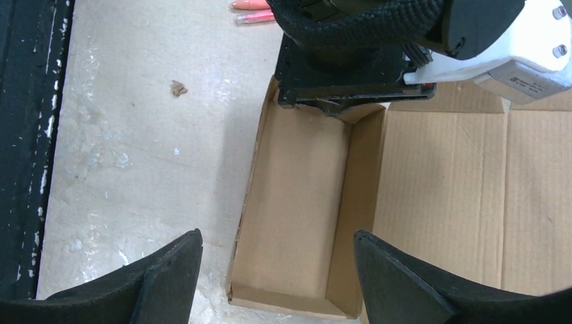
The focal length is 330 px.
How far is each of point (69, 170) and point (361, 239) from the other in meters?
0.25

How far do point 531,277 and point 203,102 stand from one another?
287mm

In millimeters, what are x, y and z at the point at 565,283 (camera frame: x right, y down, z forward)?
(181, 78, 207)

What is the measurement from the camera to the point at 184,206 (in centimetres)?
27.7

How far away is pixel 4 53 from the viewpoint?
26.6 cm

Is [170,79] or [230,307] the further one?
[170,79]

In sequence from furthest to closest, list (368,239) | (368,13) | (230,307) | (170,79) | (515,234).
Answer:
(170,79) > (230,307) > (515,234) > (368,239) > (368,13)

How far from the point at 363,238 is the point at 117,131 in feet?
0.77

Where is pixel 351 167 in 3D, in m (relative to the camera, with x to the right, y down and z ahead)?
(0.061, 0.005, 0.308)

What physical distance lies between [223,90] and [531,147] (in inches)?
10.02

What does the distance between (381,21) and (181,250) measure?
100 mm

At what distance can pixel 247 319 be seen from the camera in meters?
0.27

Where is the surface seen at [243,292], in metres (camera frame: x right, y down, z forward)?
(-0.034, 0.103, 0.253)

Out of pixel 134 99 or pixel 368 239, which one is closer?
pixel 368 239

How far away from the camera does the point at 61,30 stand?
28.3 centimetres

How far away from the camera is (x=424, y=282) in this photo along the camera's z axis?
81 mm

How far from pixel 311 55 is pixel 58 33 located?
23.8 centimetres

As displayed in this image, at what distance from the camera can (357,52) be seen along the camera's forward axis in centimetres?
17.2

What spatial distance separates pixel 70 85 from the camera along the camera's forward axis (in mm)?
277

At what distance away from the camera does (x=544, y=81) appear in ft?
0.49

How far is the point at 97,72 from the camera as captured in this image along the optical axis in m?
0.28

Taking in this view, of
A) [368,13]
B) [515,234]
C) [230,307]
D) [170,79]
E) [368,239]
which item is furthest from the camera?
[170,79]

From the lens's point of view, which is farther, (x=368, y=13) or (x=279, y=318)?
(x=279, y=318)
